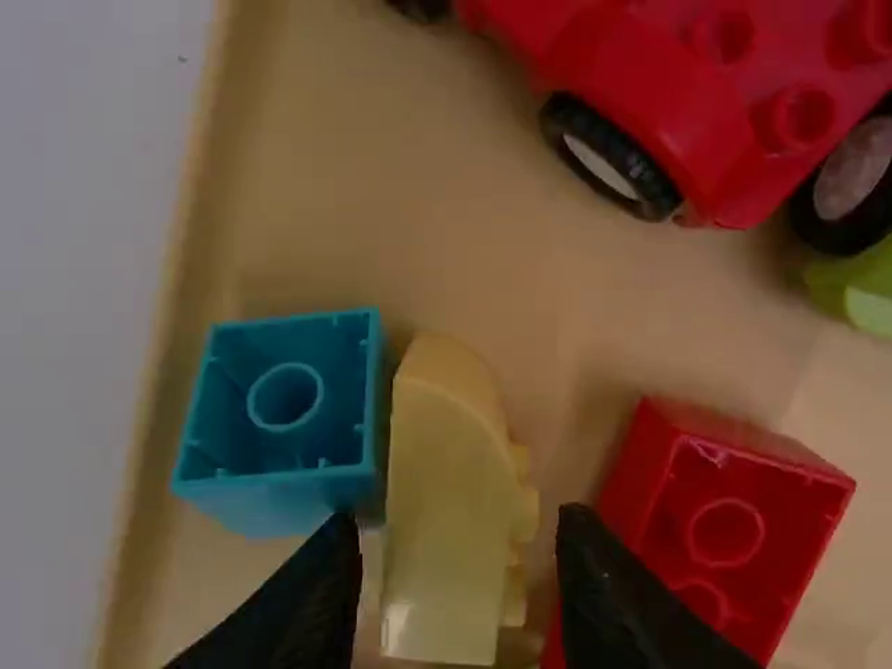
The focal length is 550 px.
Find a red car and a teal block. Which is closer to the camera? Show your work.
Red car: pixel (683, 98), depth ≈ 7.2 cm
Teal block: pixel (286, 397), depth ≈ 9.3 cm
Depths: 7.2 < 9.3
Answer: red car
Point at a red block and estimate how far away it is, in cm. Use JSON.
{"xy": [725, 517], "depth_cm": 9.7}
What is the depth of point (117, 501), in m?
0.125
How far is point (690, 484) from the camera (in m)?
0.096
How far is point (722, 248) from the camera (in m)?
0.106
